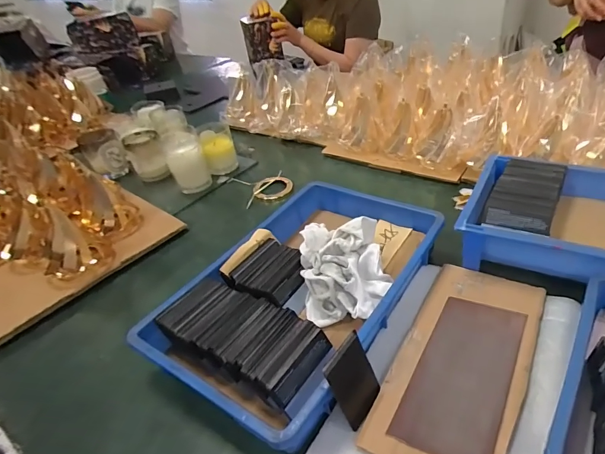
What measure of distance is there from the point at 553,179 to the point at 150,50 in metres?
1.391

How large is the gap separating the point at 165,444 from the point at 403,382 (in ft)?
0.842

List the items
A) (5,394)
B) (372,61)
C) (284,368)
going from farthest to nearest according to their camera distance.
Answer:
(372,61), (5,394), (284,368)

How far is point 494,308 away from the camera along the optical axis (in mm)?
448

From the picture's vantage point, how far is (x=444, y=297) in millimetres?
479

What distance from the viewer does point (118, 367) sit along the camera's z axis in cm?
50.2

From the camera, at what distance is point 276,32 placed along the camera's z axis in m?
1.269

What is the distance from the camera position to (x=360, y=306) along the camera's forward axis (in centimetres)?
45.5

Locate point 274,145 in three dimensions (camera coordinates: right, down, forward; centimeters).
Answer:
(-6.2, -20.0, 95.7)

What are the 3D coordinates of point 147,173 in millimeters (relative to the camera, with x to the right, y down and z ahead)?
(-310, -109, 843)

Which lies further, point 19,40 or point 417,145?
point 19,40

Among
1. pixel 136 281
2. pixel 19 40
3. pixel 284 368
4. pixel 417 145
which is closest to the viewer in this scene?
pixel 284 368

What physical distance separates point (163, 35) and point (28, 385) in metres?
1.421

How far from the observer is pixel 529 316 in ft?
1.409

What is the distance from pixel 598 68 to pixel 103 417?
3.371 feet

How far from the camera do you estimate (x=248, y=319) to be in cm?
45.7

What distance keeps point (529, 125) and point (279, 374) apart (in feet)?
2.014

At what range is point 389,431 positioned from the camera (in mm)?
365

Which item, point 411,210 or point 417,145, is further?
point 417,145

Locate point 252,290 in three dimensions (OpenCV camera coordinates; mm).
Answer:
(-60, 82, 503)

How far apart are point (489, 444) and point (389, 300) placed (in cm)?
17.4

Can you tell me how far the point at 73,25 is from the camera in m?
1.329
